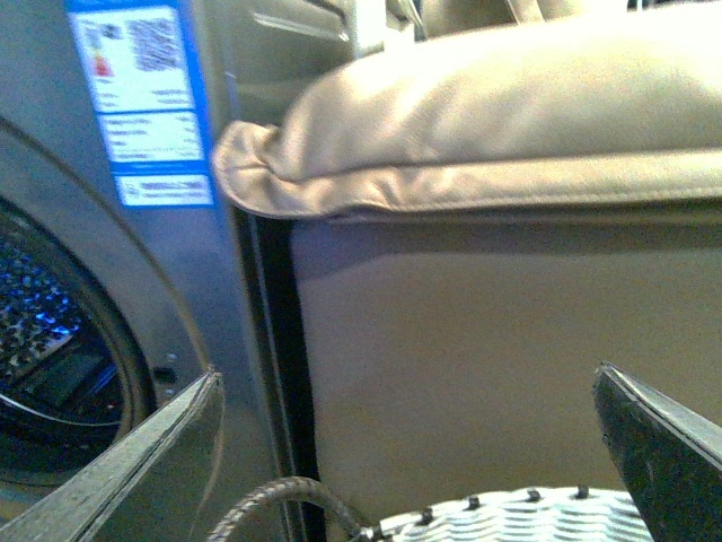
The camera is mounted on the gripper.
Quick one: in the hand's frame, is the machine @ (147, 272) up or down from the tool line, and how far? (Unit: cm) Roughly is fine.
9 down
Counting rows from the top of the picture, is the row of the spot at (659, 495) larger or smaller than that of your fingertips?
Larger.
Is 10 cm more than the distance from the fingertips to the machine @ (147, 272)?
No.
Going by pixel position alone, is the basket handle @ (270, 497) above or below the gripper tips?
Below.
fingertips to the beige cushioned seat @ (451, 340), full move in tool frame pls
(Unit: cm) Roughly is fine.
6 right, 13 down, 18 forward
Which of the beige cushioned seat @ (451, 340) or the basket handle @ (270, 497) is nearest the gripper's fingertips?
basket handle
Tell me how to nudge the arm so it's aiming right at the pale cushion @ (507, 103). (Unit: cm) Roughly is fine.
7 right, 3 up
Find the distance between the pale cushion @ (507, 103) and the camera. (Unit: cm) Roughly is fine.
25
